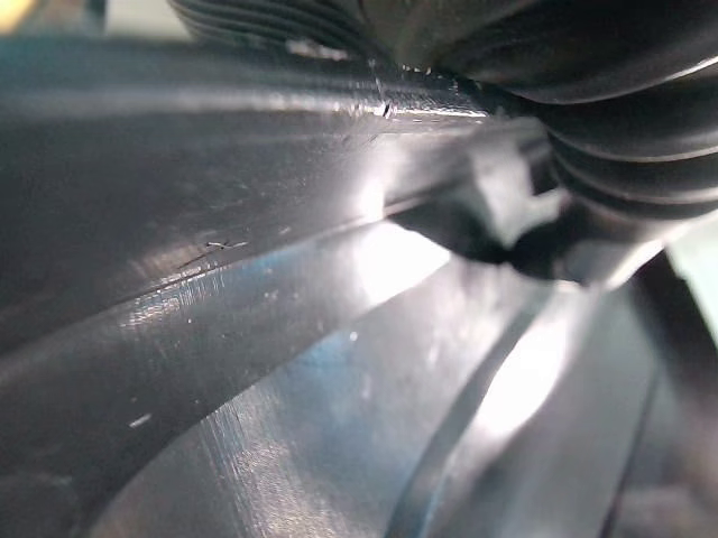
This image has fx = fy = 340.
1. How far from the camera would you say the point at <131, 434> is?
0.062 metres
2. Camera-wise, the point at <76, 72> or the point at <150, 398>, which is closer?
the point at <76, 72>
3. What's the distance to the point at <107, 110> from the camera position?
0.032 metres
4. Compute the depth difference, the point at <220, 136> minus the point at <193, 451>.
-0.032 metres
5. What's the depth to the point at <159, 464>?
0.070 metres
